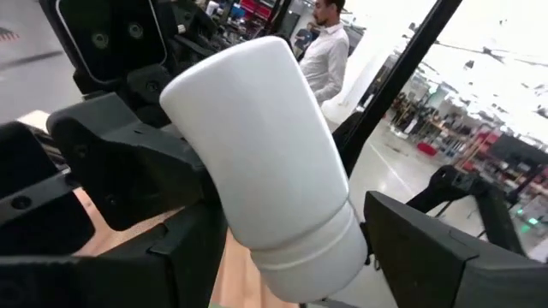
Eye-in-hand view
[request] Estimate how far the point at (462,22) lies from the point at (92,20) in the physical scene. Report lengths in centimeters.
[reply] 518.5 cm
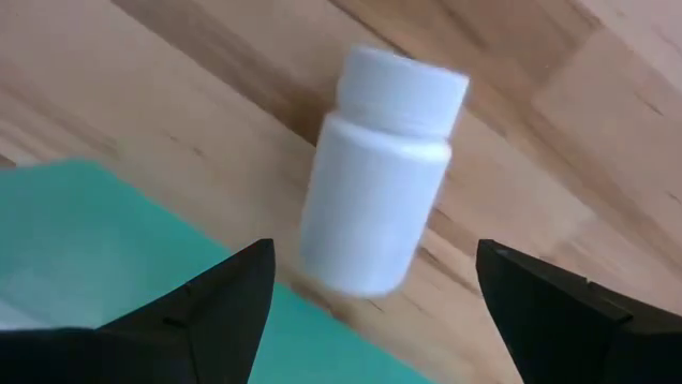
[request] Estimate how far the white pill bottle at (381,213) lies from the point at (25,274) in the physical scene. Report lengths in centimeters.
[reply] 10.1 cm
